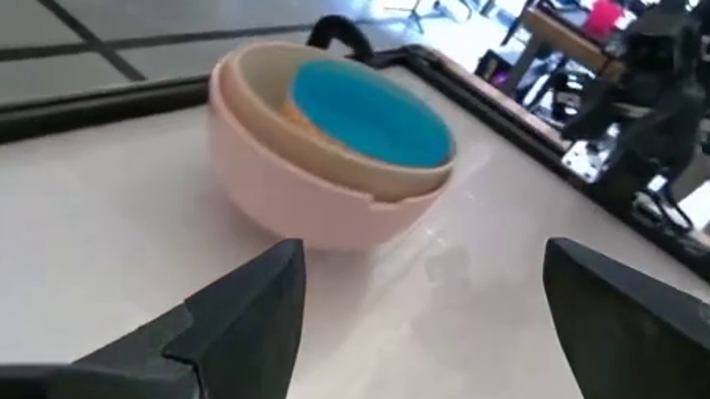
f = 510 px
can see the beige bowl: yep
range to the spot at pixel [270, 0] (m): 2.786
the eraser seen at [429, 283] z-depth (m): no eraser visible
